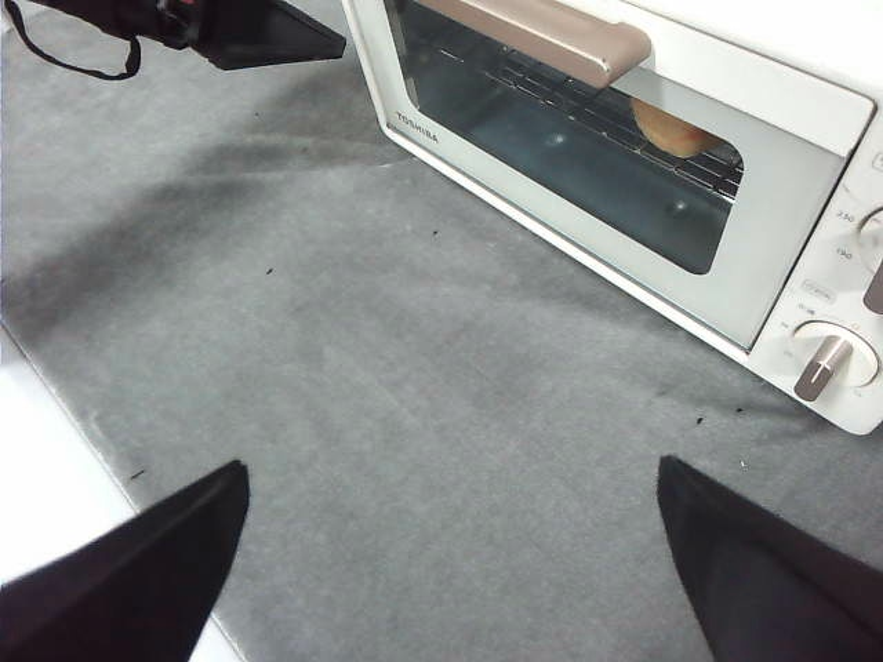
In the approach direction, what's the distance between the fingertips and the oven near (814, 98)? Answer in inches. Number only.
4.5
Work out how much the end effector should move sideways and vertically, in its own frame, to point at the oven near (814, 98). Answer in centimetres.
right by 11.8, up by 6.9
